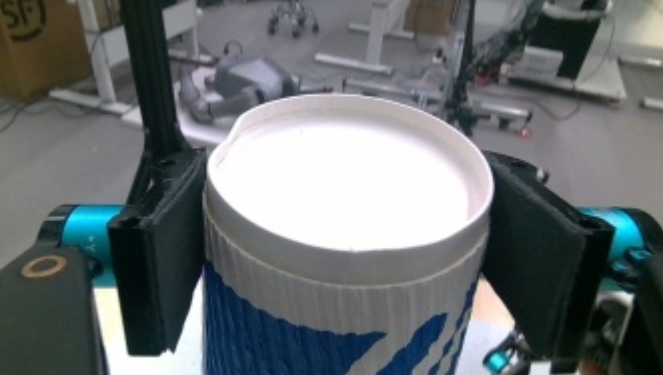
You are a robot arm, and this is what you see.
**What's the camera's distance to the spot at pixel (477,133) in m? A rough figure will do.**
Approximately 2.2 metres

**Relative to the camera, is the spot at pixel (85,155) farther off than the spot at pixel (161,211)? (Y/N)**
Y

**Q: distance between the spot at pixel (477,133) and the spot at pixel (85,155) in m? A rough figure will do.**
Approximately 1.8 metres

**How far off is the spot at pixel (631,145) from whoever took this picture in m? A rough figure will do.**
Approximately 2.2 metres

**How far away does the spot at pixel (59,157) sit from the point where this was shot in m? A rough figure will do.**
Approximately 1.7 metres

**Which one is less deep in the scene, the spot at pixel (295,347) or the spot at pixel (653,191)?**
The spot at pixel (295,347)

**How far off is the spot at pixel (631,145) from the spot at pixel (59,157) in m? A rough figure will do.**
Approximately 2.6 metres

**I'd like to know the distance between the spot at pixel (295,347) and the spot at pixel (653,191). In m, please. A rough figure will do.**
Approximately 2.2 metres

